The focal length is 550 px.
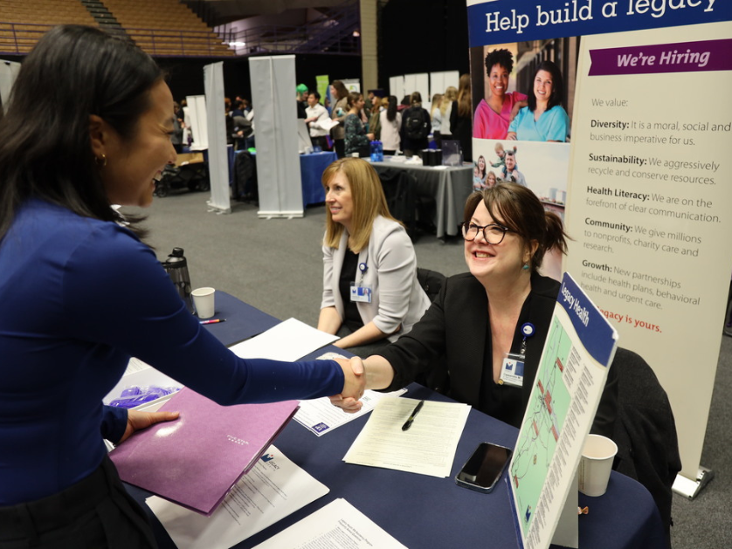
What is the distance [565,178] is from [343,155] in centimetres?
588

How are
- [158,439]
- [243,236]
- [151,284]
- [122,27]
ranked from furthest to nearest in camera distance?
[122,27] > [243,236] > [158,439] > [151,284]

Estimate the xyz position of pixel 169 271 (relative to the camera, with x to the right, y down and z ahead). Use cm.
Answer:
(-73, -1, 202)

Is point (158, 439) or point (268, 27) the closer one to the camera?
point (158, 439)

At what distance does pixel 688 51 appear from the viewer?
6.03 ft

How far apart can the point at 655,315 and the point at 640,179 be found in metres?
0.53

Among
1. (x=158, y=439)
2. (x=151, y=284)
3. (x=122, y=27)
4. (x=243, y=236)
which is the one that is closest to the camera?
(x=151, y=284)

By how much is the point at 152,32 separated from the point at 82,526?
50.4 ft

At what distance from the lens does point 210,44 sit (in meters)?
15.4

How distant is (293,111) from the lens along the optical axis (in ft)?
21.6

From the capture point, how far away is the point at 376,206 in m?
2.36

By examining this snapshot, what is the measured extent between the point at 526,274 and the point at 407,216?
4128 millimetres

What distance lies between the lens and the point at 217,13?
16703 millimetres

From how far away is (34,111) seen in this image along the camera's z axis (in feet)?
2.45

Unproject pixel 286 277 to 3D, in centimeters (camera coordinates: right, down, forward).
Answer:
(-71, 2, 493)

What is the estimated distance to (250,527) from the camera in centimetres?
101

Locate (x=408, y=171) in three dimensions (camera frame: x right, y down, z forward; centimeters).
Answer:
(45, -109, 578)

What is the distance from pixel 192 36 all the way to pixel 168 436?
16116 millimetres

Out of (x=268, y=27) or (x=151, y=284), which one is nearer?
(x=151, y=284)

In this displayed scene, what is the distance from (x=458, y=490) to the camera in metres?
1.09

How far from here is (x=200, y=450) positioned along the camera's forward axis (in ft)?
3.73

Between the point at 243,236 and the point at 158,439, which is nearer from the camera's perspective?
the point at 158,439

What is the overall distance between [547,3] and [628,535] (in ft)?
6.79
